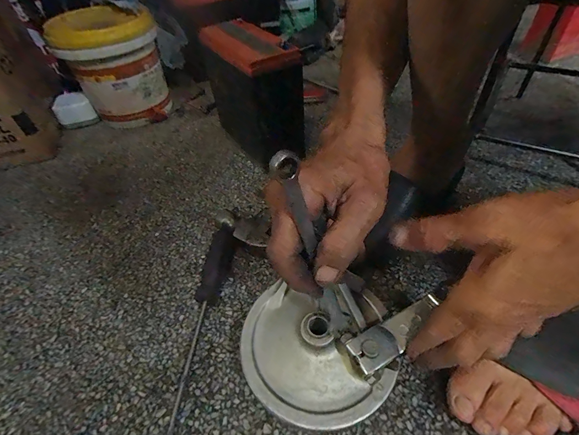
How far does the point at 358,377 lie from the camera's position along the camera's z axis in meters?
0.244

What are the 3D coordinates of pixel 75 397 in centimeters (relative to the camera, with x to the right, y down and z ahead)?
(-20.1, 16.9, 29.3)

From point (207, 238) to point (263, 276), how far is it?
0.100 metres

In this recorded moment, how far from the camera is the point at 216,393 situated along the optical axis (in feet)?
0.937

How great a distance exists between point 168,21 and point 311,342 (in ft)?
2.316

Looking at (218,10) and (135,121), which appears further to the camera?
(218,10)

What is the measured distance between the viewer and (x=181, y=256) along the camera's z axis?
0.398 metres

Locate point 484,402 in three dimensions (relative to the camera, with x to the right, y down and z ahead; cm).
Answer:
(15.0, 14.2, 24.0)

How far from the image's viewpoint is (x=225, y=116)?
1.957ft

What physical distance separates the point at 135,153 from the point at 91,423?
0.427m

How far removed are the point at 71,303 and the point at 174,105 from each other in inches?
17.89

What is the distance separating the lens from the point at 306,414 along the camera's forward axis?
230mm

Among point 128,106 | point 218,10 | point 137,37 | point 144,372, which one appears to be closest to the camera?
point 144,372

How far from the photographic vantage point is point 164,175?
0.516 metres

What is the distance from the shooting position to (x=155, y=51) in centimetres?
60.3

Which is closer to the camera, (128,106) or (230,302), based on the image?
(230,302)

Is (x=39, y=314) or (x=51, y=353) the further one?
(x=39, y=314)

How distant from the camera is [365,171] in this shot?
0.199 metres

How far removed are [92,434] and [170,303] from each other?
0.417 ft

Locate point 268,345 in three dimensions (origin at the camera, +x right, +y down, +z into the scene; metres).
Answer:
(-0.018, 0.109, 0.266)

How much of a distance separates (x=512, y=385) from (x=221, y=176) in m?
0.432

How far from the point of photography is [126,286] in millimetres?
373

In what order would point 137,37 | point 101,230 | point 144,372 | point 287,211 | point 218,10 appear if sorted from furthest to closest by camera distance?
point 218,10 > point 137,37 > point 101,230 > point 144,372 > point 287,211
